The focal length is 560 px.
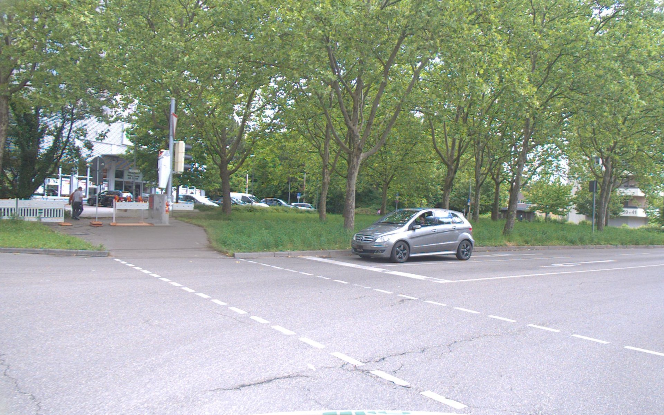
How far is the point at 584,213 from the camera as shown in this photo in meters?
69.1

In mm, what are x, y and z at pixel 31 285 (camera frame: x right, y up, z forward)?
(-5289, -1338, 9670)

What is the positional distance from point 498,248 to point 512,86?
6.78m

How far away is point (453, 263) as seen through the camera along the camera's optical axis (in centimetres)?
1648

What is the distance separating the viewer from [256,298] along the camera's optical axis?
9115 mm

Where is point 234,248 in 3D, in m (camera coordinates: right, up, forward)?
(-3.10, -1.28, 16.74)

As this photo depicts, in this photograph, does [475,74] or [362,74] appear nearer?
[475,74]

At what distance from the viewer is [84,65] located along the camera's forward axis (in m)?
22.1

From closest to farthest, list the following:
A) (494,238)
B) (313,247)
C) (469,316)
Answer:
(469,316) → (313,247) → (494,238)

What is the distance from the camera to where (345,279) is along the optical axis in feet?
39.5

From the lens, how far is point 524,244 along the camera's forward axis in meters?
24.2

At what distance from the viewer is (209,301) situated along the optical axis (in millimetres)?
8851

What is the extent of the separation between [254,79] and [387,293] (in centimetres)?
1297

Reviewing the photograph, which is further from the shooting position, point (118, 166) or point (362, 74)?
point (118, 166)

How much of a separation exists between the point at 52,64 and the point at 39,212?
8552mm

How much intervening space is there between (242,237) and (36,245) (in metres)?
5.72

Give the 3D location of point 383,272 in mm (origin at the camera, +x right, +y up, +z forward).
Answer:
(1104, -1587, 13562)

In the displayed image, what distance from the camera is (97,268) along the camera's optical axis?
12419 mm

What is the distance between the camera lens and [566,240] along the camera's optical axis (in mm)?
26584

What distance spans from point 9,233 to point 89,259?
7.18m

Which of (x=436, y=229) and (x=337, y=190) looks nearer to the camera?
(x=436, y=229)

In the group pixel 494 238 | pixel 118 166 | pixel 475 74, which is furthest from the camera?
pixel 118 166

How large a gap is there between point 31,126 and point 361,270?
2274cm
